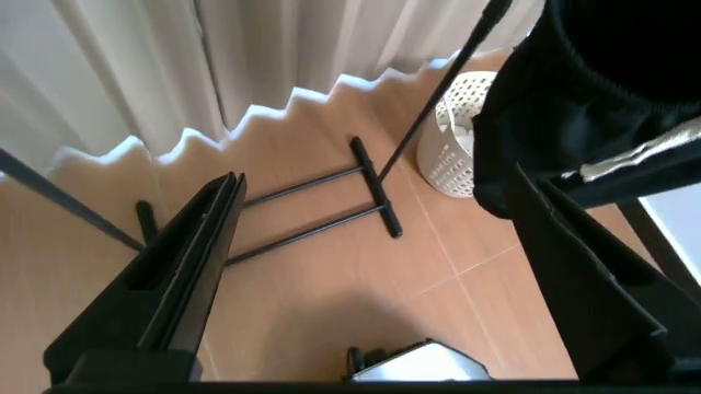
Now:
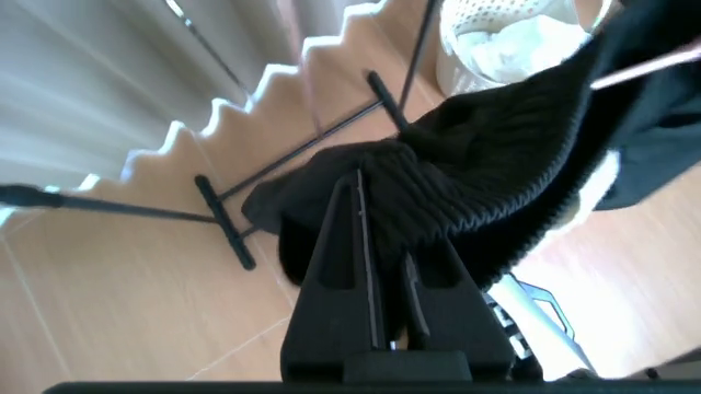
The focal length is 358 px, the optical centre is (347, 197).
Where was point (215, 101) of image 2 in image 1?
[186, 129]
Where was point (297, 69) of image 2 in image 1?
[282, 116]
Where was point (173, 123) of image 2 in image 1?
[130, 137]
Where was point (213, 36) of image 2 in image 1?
[214, 53]
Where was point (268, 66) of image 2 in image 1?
[252, 106]
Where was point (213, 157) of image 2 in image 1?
[166, 187]
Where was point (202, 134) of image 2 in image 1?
[160, 159]
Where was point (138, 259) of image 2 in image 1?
[25, 290]
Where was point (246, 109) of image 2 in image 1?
[219, 145]
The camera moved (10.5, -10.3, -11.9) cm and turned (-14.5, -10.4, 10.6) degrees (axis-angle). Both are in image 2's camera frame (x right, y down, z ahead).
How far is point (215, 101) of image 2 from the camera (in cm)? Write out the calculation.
Same point in image 1: (186, 129)
Lens distortion: small
Corrected for the turn = (186, 129) rotated by (14.5, 10.4, -10.6) degrees = (233, 63)
Parallax in y = 63 - 101 = -38 px
Pixels from centre = 63 - 197 = -134 px
Depth = (focal length * move down - pixels from centre * move ahead) / parallax = (358 * (-10.3) - (-134) * (-11.9)) / (-38) = (-3687.4 - 1594.6) / (-38) = -5282 / (-38) = 139.0 cm
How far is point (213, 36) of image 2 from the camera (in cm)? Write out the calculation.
Same point in image 1: (214, 53)
Lens distortion: small
Corrected for the turn = (214, 53) rotated by (14.5, 10.4, -10.6) degrees = (237, -28)
Parallax in y = -28 - 36 = -64 px
Pixels from centre = -28 - 197 = -225 px
Depth = (focal length * move down - pixels from centre * move ahead) / parallax = (358 * (-10.3) - (-225) * (-11.9)) / (-64) = (-3687.4 - 2677.5) / (-64) = -6364.9 / (-64) = 99.5 cm
